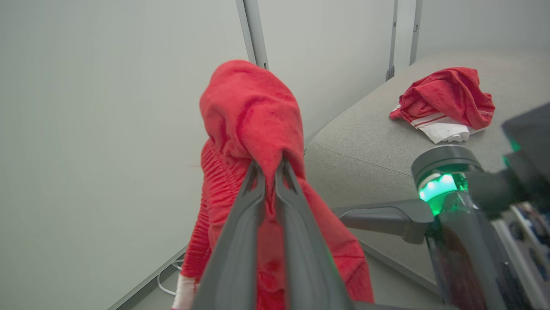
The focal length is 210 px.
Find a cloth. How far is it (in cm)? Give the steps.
Position in the image: (445, 106)
Edges: (424, 77), (460, 141)
Size in the image = √((460 - 424)² + (141 - 77)²) = 73 px
Real size ≈ 14.3 cm
Distance = focal length × real size / size in the image = 210 × 14.3 / 73 = 41.1 cm
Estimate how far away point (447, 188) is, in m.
0.125
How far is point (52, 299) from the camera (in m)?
0.433
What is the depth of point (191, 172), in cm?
60.7
